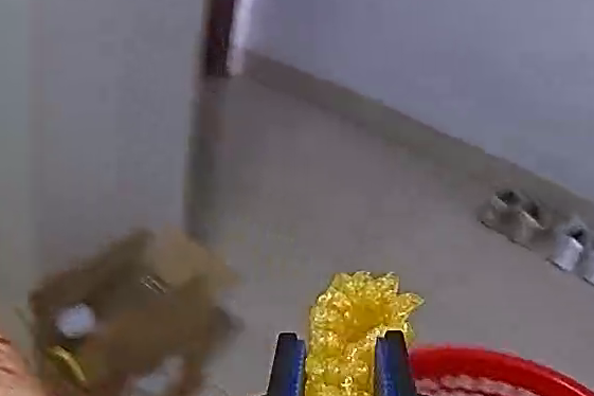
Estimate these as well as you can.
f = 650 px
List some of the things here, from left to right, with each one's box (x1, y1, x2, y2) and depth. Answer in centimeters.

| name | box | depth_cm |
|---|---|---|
| shoe | [479, 188, 525, 232] | 175.8 |
| shoe | [503, 200, 548, 248] | 171.1 |
| shoe | [550, 221, 591, 273] | 167.8 |

